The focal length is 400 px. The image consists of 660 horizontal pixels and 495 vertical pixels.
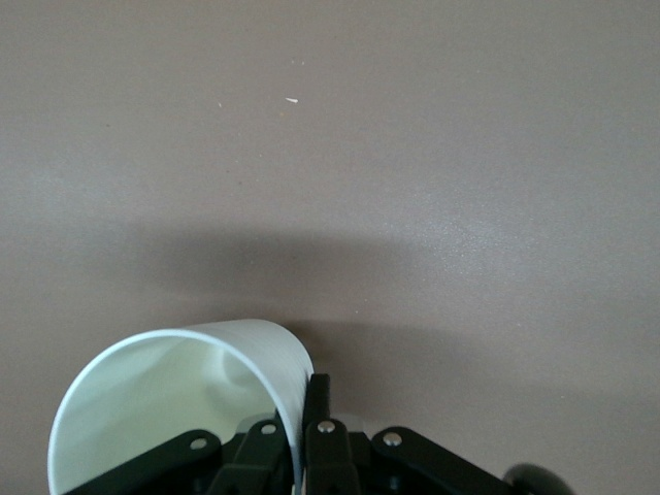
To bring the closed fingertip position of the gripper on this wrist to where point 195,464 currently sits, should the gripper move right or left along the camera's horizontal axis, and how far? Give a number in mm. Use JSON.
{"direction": "left", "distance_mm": 25}

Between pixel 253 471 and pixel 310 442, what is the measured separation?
23 mm

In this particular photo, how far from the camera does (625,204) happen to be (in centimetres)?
19.3

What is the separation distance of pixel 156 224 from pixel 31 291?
0.08 meters

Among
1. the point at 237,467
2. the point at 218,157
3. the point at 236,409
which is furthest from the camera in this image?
the point at 218,157

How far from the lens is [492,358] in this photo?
7.80 inches

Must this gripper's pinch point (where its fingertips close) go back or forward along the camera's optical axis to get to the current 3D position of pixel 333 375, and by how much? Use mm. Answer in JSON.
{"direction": "forward", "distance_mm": 42}

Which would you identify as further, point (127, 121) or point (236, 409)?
point (127, 121)

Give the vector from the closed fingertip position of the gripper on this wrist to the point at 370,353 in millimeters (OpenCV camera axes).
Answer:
(30, -7, 40)

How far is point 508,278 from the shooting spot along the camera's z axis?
19.8 centimetres

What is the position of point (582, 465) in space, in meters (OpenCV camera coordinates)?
(0.122, 0.106, 0.193)

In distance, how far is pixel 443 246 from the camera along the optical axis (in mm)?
201

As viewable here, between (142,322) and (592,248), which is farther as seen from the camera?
(142,322)

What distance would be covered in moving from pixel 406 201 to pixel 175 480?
6.04 inches

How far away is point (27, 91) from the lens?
224mm

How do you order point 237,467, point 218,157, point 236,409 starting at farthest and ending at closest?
point 218,157, point 236,409, point 237,467

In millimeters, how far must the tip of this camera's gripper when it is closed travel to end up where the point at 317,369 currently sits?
43

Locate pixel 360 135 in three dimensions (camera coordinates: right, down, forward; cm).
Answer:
(1.4, -5.8, 20.6)

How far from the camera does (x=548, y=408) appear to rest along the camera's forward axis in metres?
0.20

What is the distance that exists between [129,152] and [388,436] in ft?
0.65

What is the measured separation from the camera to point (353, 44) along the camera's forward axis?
0.676 ft

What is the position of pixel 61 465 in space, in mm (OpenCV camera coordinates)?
(-79, 63, 116)

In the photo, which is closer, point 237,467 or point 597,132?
point 237,467

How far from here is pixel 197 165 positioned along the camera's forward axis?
0.702 feet

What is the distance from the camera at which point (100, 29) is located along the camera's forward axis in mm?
220

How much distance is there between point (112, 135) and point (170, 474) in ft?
0.62

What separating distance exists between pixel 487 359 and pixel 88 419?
17.1cm
